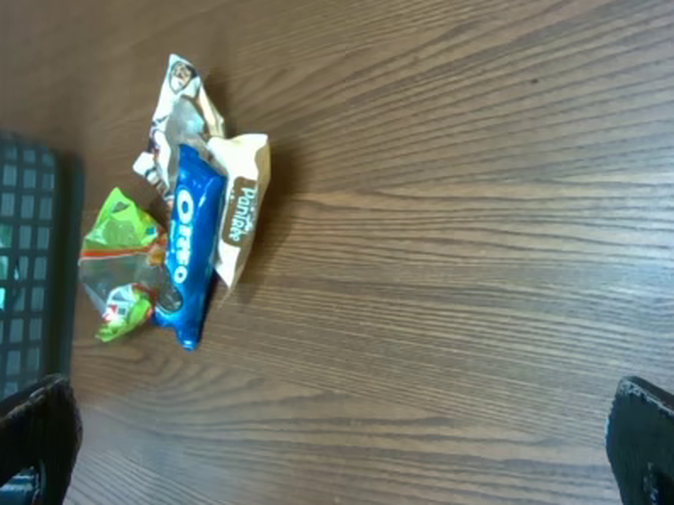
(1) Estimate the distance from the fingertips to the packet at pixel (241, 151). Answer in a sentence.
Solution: Measured at the fingertips, my distance to the packet at pixel (241, 151) is 39.0 cm.
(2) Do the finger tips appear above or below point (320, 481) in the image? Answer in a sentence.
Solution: In the image, the finger tips are above point (320, 481).
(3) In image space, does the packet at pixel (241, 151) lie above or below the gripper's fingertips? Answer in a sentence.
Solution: In the picture, the packet at pixel (241, 151) is above the gripper's fingertips.
